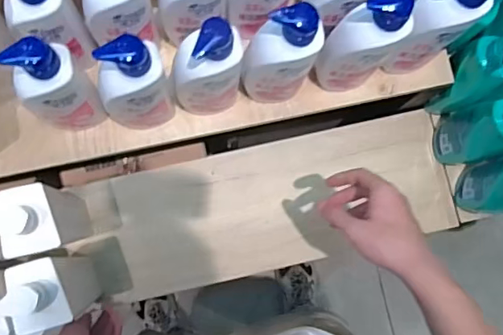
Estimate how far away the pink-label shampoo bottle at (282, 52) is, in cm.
61.3
